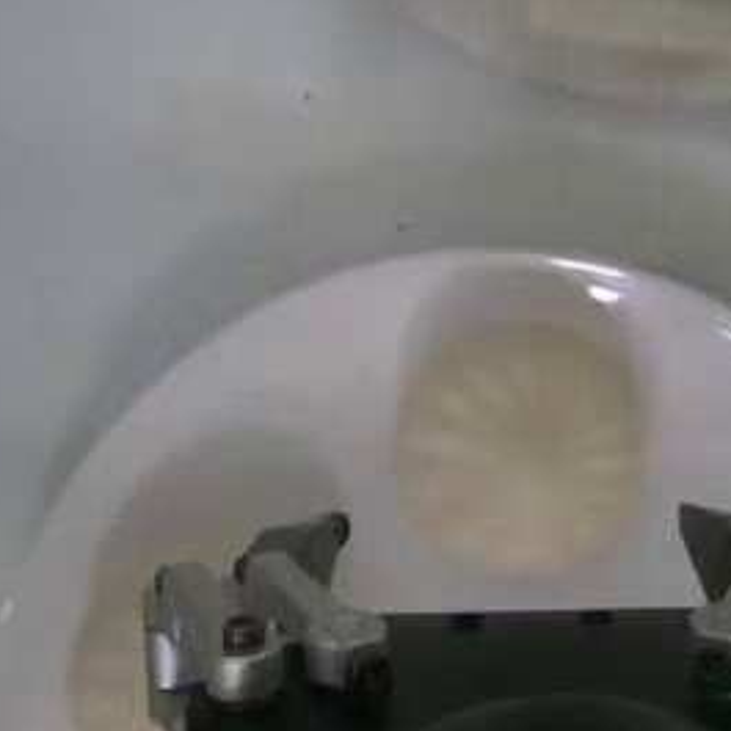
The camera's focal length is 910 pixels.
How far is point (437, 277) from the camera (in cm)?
29.5
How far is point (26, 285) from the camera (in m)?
0.314
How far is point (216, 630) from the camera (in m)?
0.148
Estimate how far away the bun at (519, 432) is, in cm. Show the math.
Actual span ≈ 8.1 cm
Edge pixels: (519, 329), (519, 572)
Span in pixels = 572 - 329 = 243 px
Depth = focal length * actual span / span in pixels = 910 * 8.1 / 243 = 30.3 cm
